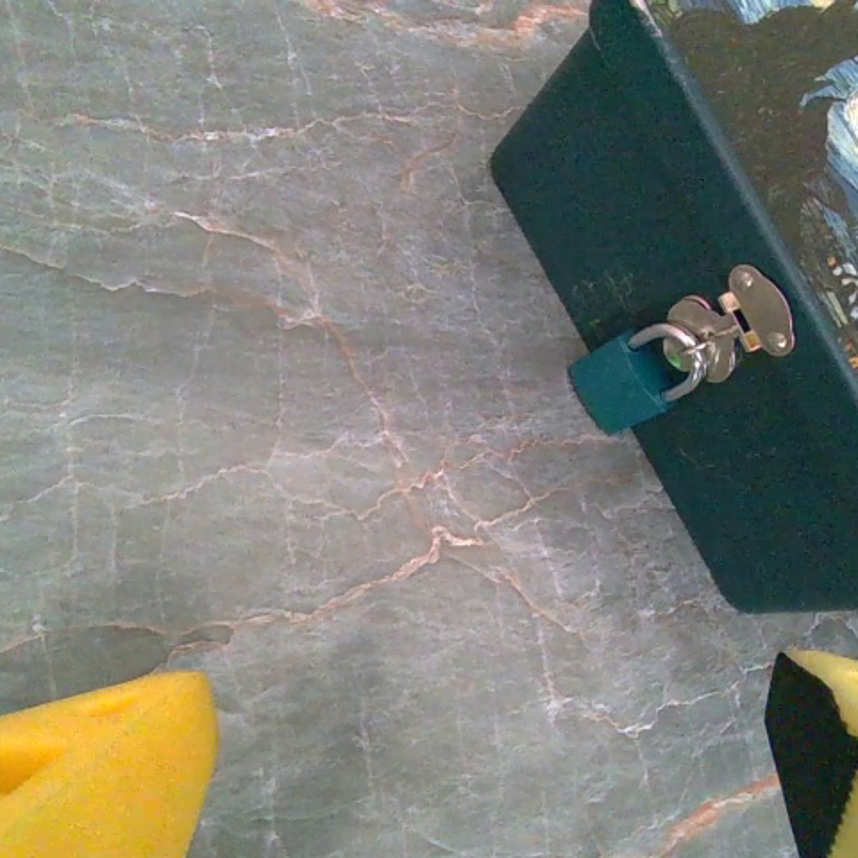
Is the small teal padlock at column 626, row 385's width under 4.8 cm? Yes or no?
yes

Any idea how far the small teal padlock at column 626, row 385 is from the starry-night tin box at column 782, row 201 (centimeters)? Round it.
6

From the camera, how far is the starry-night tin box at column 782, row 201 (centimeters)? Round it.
16

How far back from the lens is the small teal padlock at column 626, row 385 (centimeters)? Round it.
19

